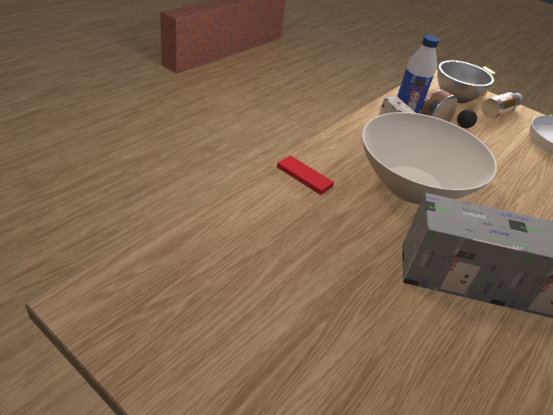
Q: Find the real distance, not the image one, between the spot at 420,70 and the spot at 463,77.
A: 26.9 centimeters
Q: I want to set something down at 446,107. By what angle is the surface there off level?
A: 89 deg
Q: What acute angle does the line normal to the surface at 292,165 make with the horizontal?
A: 89 deg
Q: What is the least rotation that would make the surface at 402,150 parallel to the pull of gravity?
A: 43 deg
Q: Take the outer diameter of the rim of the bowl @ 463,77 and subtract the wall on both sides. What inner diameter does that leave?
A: 11.7 centimeters
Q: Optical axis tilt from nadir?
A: 49 deg
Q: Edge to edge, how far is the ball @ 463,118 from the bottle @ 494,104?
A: 7.3 centimeters
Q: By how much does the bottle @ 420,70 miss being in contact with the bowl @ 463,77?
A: 9.4 centimeters
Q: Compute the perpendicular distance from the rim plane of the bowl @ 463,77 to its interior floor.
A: 5.8 centimeters
